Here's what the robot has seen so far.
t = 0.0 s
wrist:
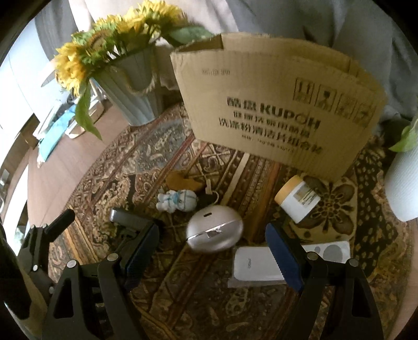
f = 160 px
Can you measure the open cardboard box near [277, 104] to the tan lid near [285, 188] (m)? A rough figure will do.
~0.09 metres

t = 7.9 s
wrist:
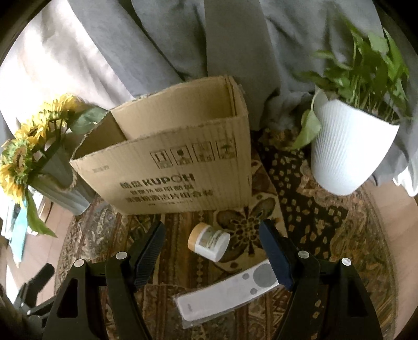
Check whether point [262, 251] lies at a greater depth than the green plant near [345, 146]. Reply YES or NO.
YES

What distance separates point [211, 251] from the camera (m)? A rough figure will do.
~0.17 metres

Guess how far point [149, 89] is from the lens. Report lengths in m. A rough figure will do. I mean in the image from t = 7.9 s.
~0.24 metres

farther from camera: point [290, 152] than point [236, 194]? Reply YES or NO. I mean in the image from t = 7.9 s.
YES

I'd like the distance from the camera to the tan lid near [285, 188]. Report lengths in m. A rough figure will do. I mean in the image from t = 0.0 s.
~0.16 metres

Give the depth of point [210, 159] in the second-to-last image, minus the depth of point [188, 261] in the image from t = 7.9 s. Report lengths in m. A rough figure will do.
0.04 metres

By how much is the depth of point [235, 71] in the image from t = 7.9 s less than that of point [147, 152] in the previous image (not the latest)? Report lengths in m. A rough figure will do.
0.07 metres

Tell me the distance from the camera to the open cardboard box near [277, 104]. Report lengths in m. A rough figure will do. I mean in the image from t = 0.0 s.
~0.14 metres

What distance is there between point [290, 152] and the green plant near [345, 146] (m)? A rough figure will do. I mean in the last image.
~0.15 metres

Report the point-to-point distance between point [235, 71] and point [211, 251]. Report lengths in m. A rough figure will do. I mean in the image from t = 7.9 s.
~0.25 metres

